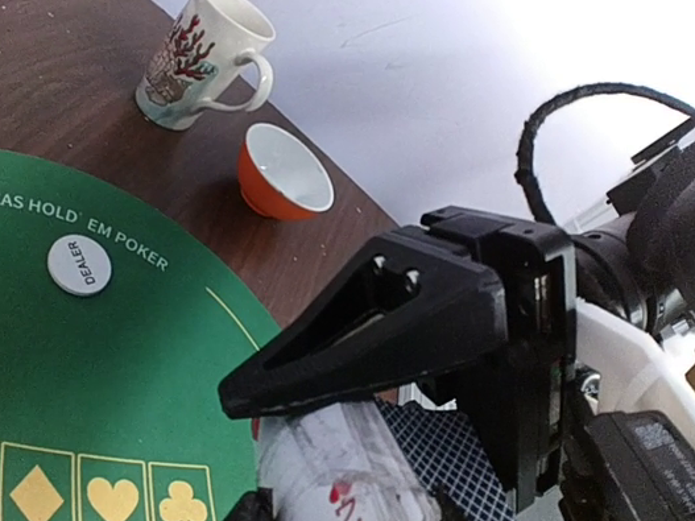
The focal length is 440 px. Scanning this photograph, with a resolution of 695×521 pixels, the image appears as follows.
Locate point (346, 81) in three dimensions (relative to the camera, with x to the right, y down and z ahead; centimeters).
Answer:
(-0.2, -28.0, 65.5)

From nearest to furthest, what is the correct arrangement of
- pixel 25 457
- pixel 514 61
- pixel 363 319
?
1. pixel 363 319
2. pixel 25 457
3. pixel 514 61

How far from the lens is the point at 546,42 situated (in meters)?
0.57

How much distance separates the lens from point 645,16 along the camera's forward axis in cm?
50.6

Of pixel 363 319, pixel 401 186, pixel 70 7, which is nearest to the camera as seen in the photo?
pixel 363 319

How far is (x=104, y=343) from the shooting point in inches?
9.95

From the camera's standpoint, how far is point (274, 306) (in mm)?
400

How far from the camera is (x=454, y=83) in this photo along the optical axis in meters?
0.63

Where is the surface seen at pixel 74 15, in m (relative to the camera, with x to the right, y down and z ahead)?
(-0.317, -0.293, 0.400)

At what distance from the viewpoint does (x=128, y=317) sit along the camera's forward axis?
27.8 centimetres

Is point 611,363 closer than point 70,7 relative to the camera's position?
Yes

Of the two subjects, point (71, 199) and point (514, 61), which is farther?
point (514, 61)

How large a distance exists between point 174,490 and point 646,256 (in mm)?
277

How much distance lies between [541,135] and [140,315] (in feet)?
2.10

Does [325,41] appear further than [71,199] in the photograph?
Yes

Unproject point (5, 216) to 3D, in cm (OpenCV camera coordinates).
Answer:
(-23.0, -3.3, 23.8)

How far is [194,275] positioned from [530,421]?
290 mm

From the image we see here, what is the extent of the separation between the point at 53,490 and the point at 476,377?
219 mm

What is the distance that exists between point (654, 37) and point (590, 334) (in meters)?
0.68

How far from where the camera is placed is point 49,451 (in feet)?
0.62

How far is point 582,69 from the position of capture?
580 millimetres

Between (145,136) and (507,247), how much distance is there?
0.38m

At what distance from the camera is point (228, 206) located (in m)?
0.43
